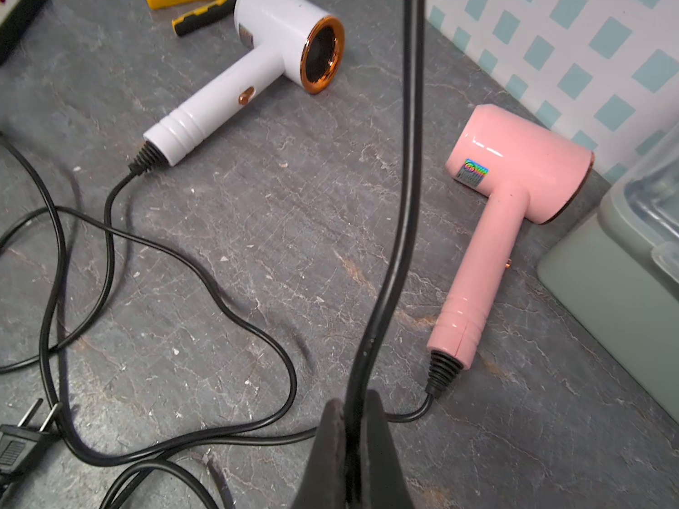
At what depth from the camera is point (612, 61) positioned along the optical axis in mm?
342

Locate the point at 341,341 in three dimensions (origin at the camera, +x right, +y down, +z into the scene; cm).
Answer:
(0.2, 6.5, 24.6)

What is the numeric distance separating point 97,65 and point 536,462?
56.2 cm

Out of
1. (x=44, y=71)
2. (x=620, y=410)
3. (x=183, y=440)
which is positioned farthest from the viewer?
(x=44, y=71)

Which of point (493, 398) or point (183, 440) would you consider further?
point (493, 398)

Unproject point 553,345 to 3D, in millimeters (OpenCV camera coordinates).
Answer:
(187, 74, 262)

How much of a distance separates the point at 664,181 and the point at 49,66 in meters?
0.570

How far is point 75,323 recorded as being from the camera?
0.232 meters

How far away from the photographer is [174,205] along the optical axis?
0.932ft

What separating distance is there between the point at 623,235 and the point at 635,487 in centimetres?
17.7

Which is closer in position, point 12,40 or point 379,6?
point 12,40

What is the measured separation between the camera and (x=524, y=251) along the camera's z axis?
0.303m

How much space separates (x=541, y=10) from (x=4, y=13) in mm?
638

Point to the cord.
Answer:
(406, 176)

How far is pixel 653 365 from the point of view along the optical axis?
22.6 cm

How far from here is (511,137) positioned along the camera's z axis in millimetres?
276

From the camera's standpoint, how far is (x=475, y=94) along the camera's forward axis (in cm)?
40.5

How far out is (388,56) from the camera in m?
0.422
